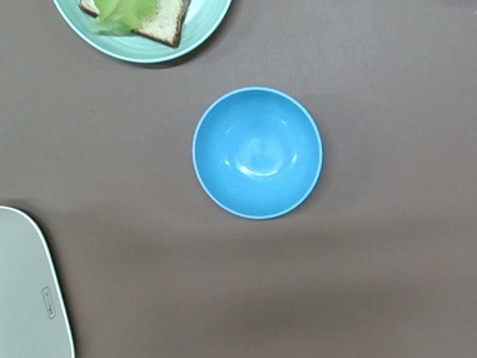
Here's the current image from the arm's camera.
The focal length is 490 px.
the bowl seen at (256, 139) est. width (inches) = 5.3
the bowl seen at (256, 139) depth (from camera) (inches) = 20.9
